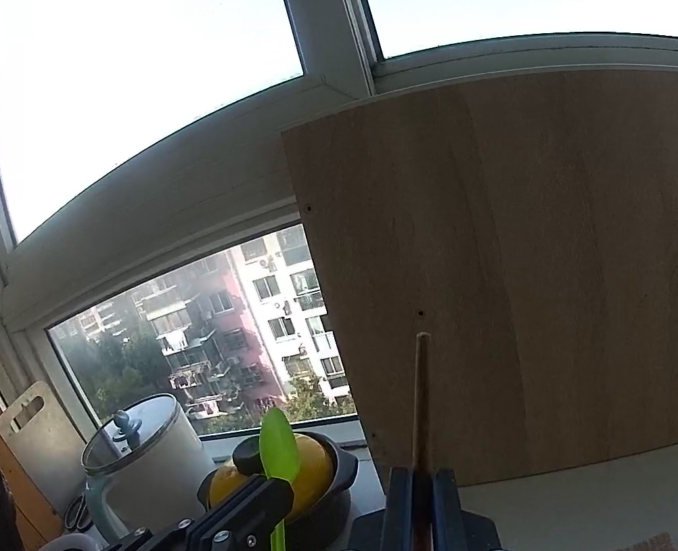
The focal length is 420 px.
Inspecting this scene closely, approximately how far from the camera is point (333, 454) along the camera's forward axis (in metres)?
0.425

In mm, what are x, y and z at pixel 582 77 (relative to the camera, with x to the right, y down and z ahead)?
(207, -199, 308)

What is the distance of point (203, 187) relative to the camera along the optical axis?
1.481 feet

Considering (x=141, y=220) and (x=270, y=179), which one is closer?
(x=270, y=179)

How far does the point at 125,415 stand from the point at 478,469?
45.2 cm

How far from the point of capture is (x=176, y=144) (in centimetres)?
45.0

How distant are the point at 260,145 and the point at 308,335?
264mm

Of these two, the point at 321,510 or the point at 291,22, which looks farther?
the point at 291,22

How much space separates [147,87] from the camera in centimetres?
46.5

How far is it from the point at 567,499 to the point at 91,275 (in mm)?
666

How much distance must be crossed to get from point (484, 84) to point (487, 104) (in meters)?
0.020

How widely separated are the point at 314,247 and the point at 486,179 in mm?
172

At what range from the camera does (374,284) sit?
394mm

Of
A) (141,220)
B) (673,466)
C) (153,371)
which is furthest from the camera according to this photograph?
(153,371)

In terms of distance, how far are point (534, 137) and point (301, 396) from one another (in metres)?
0.461

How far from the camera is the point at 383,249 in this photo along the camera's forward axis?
385 millimetres

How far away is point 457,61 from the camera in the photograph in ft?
1.308

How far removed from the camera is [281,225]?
48.7 cm

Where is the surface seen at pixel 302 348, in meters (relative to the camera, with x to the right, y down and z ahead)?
(-0.051, 0.099, 0.571)

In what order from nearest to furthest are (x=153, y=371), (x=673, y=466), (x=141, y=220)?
(x=673, y=466), (x=141, y=220), (x=153, y=371)

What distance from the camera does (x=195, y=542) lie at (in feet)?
0.455

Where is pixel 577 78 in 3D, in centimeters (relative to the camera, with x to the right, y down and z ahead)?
(20.2, -19.6, 30.9)

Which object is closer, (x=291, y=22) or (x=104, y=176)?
(x=291, y=22)
